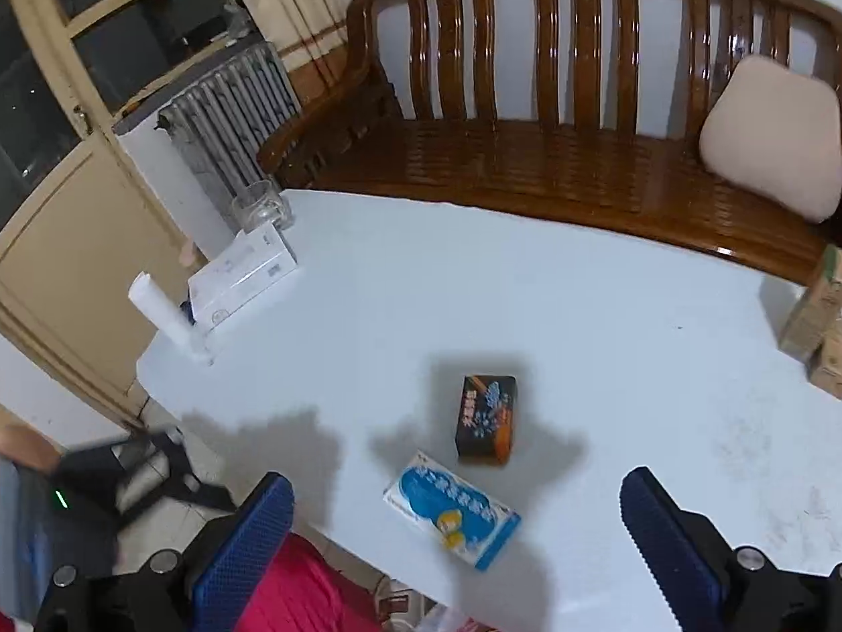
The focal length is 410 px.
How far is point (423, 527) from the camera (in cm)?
36.3
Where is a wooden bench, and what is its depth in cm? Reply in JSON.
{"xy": [562, 132], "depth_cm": 111.6}
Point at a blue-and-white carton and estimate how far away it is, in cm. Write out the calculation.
Location: (452, 509)
Edge pixels: (434, 533), (469, 483)
Size in the image = sqrt((469 - 434)^2 + (533 - 483)^2) = 61 px
Actual size ≈ 5.7 cm
Distance = focal length * actual size / size in the image = 410 * 5.7 / 61 = 38.3 cm
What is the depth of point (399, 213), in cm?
63.1
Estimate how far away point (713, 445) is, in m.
0.339
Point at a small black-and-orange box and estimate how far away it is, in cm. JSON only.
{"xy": [488, 418], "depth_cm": 38.1}
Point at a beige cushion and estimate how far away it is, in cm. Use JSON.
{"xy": [773, 135], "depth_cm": 68.3}
